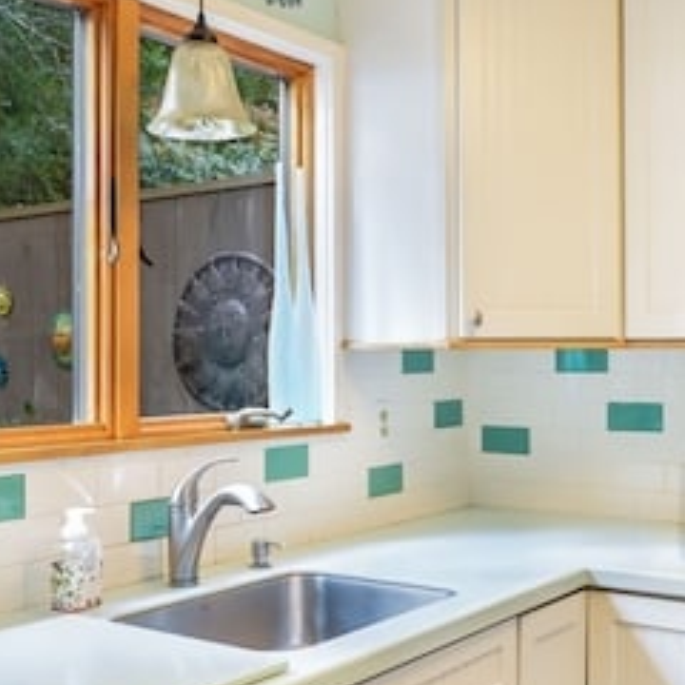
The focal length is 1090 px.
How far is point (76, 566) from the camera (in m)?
1.779
